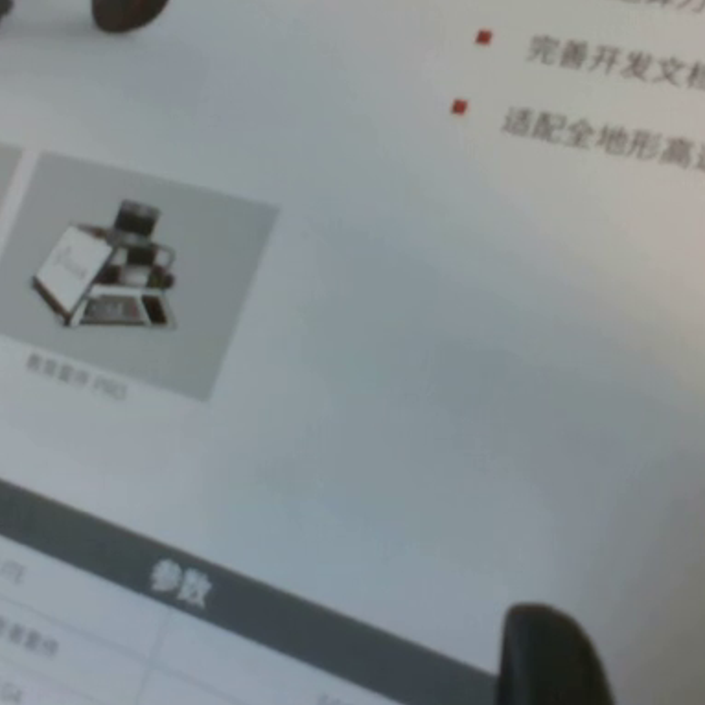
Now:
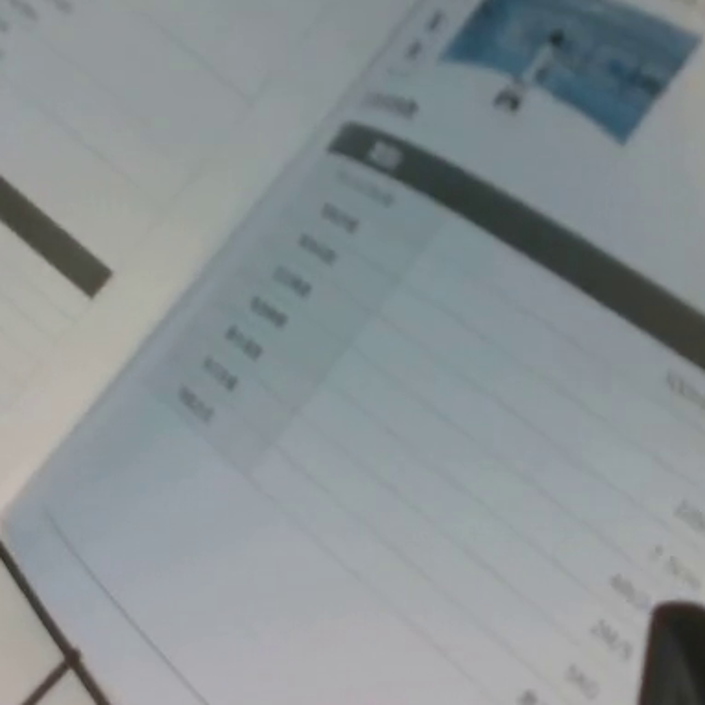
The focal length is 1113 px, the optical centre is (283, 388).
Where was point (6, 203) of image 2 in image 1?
out of view
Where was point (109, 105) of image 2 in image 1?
out of view
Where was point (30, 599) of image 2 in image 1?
out of view
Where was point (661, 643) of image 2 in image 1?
on the gripper
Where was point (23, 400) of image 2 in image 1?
out of view
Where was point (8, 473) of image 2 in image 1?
out of view
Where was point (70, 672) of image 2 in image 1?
out of view
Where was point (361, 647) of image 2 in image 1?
out of view
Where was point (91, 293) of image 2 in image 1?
out of view
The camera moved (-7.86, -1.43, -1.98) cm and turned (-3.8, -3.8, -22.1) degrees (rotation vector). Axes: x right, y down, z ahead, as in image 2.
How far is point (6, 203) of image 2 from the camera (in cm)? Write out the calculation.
Same point in image 1: out of view, so can't triangulate
Estimated depth ≈ 27.3 cm
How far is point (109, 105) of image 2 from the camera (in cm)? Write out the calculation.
Same point in image 1: out of view, so can't triangulate
Estimated depth ≈ 27.3 cm
